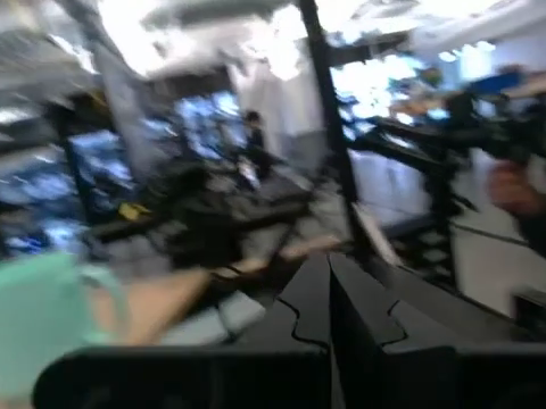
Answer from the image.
Give me the depth of the spot at (363, 233). Tell me briefly.
0.78 meters.
Give me the depth of the spot at (52, 226). Tell me briefly.
4.32 meters.
Give me the depth of the spot at (454, 175). Tell me briefly.
0.83 meters.
Give me the depth of the spot at (98, 222). Tell me briefly.
1.21 meters.
Give me the depth of the spot at (187, 61). Tell me briefly.
3.91 meters.
Give me the depth of the spot at (491, 33). Tell me briefly.
3.66 meters.
What's the camera's distance to the spot at (36, 232)? Tell me briefly.
Looks like 4.30 meters.
Could you work out the distance between the spot at (363, 233) and the spot at (454, 175)? Tell me briefly.
About 0.26 meters apart.
